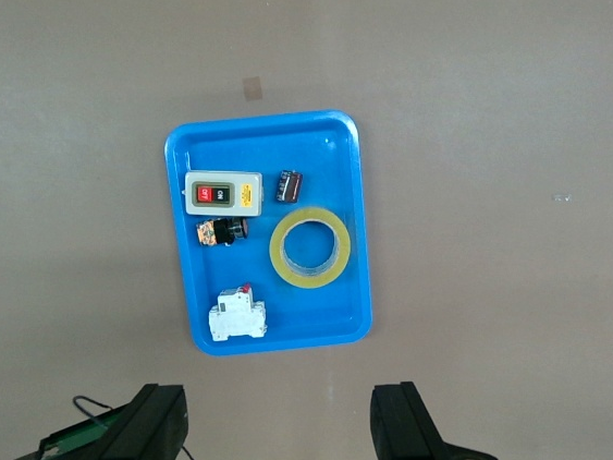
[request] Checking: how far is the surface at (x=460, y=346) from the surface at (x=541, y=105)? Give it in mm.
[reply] 374
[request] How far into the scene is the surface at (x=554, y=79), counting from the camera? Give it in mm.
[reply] 600
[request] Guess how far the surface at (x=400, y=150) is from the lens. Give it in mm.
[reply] 609
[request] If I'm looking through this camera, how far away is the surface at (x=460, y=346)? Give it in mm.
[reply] 652
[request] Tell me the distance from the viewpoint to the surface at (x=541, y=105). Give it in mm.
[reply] 604
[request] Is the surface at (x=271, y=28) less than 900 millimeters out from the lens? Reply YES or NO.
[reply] YES
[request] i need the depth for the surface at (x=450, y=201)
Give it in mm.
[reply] 620
